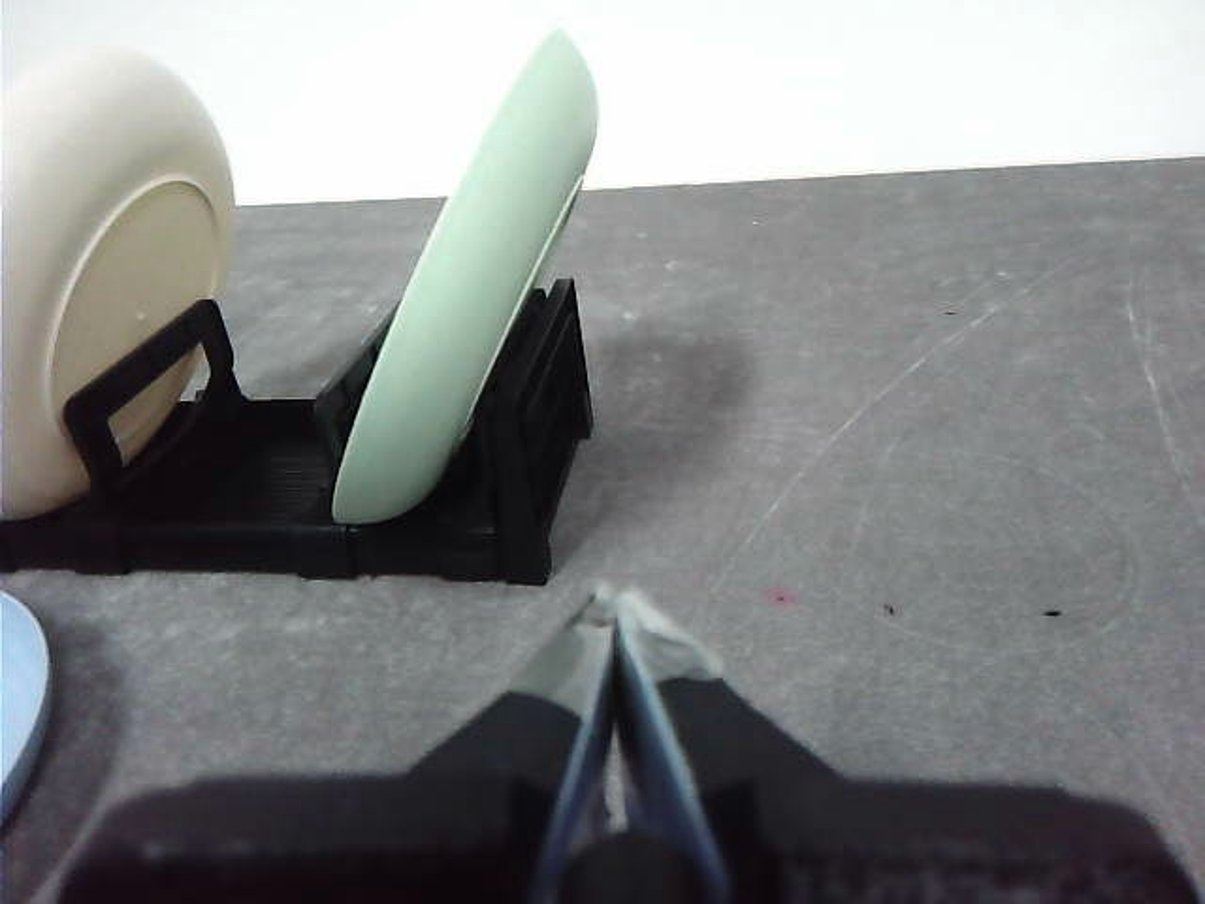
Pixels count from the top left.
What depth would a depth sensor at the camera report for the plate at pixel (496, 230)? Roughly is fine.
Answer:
Approximately 24 centimeters
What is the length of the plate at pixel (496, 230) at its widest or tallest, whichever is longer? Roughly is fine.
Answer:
Approximately 17 centimeters
